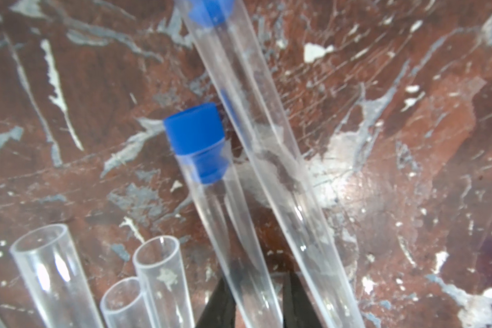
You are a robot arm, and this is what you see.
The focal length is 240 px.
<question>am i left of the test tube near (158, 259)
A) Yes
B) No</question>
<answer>B) No</answer>
